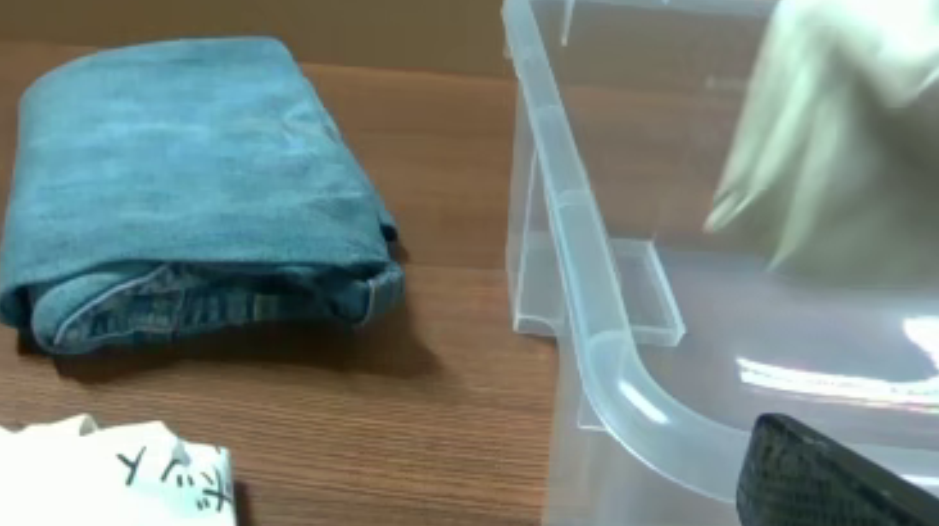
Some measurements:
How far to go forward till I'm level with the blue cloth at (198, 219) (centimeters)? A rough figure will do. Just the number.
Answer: 24
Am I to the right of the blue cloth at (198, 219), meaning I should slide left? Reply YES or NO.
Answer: YES
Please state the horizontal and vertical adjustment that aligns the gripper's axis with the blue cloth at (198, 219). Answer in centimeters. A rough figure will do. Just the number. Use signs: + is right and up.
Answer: (-6, -11)
